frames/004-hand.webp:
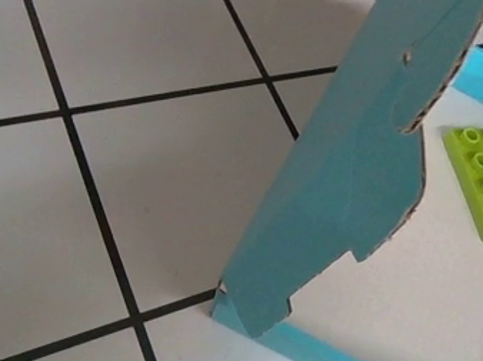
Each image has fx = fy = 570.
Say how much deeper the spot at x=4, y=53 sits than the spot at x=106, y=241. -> 38 mm
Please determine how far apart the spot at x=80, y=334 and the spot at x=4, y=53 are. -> 136 mm
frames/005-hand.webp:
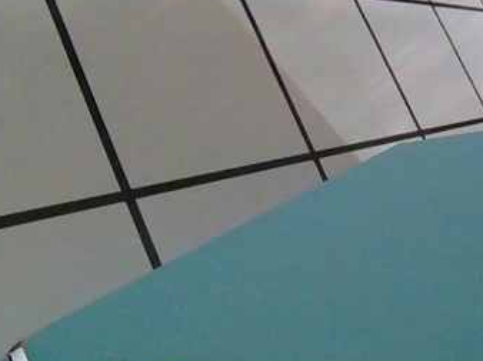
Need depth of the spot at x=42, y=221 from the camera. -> 185 mm
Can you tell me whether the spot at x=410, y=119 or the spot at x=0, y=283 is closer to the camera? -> the spot at x=0, y=283
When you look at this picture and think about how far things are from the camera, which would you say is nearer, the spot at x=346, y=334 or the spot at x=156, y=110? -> the spot at x=346, y=334
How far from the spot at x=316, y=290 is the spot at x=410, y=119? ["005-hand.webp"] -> 242 mm
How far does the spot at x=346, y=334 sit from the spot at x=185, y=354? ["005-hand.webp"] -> 29 mm
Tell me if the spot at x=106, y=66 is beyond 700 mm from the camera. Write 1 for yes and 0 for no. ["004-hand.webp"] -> 0
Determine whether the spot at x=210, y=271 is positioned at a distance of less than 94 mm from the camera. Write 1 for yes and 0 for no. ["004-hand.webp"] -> 0
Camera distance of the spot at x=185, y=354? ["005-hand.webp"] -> 103 mm
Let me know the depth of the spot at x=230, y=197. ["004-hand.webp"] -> 256 mm
